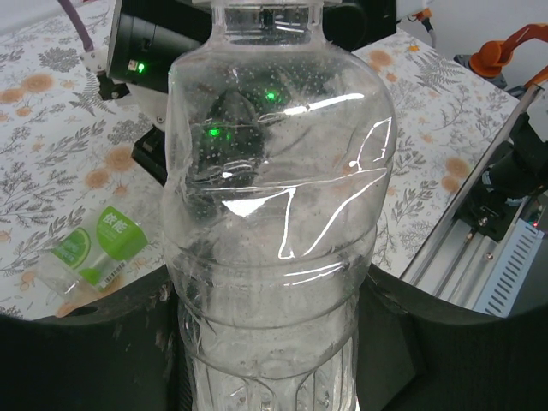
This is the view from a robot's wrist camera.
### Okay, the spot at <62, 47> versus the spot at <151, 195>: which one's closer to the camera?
The spot at <151, 195>

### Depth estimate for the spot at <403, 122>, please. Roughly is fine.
22 inches

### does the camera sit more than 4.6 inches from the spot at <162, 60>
Yes

